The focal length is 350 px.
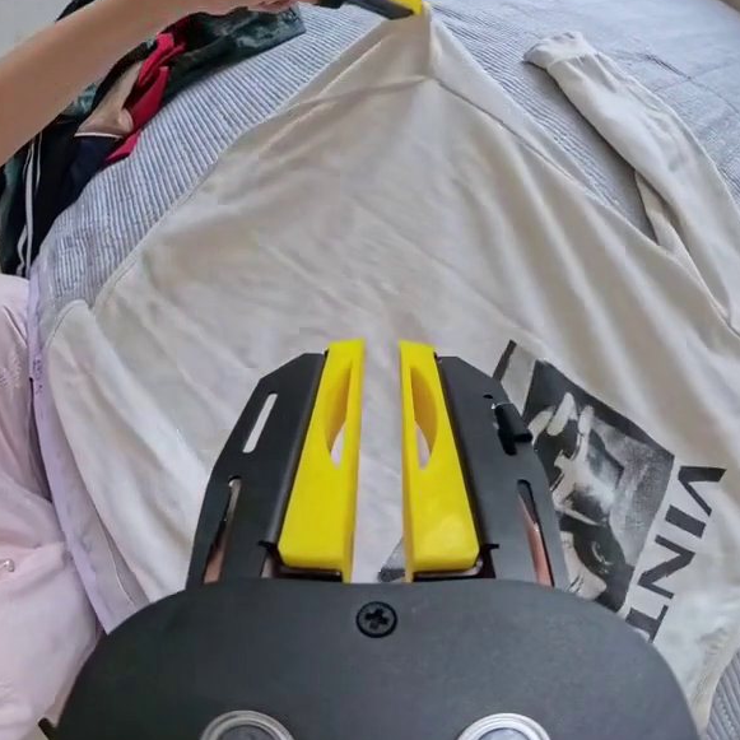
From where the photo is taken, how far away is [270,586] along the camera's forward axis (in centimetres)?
5.1

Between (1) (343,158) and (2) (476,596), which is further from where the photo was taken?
(1) (343,158)

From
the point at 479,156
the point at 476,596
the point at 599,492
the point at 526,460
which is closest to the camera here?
the point at 476,596

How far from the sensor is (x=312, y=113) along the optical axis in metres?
0.298

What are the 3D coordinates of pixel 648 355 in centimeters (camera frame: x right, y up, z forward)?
(19.5, 0.6, 20.3)

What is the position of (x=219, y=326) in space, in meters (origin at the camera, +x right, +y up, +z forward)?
(-0.111, 0.030, 0.247)

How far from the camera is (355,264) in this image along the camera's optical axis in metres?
0.249

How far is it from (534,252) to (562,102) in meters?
0.214

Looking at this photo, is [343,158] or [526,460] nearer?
[526,460]

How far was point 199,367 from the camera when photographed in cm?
24.2

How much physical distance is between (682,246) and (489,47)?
0.337 m

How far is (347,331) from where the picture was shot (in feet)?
0.773

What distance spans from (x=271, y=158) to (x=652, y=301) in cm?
34.9

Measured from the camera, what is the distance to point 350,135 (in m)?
0.288

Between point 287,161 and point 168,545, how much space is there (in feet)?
1.094

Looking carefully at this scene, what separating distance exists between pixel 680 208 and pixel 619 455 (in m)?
0.230

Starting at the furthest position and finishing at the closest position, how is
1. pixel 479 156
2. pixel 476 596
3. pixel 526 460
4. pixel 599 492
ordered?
pixel 479 156 > pixel 599 492 > pixel 526 460 > pixel 476 596

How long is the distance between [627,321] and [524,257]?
0.089 m

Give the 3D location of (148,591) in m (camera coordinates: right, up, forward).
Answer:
(-0.162, -0.166, 0.206)

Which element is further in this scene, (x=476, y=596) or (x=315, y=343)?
(x=315, y=343)

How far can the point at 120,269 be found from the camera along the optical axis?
27.3cm

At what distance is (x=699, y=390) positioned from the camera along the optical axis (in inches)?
7.44

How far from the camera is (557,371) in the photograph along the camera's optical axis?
0.212m
